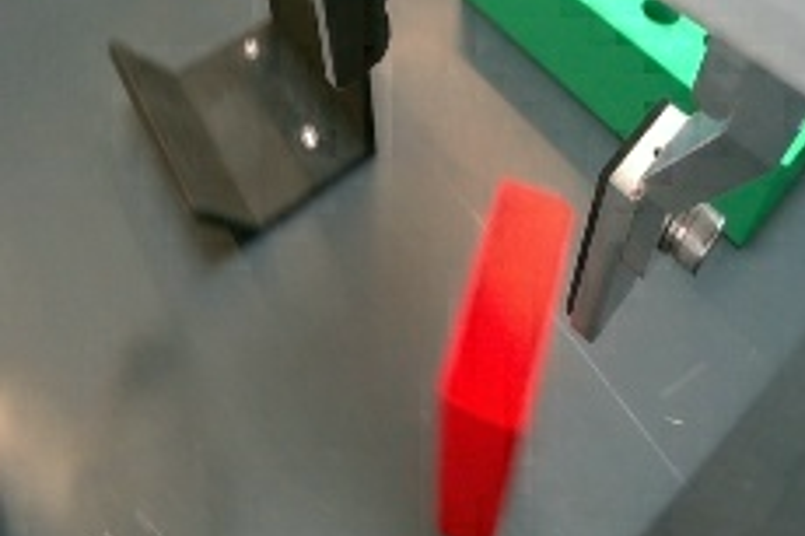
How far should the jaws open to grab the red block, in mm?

25

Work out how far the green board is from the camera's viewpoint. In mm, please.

304

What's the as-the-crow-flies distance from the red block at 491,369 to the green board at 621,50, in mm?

207

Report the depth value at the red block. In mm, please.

153

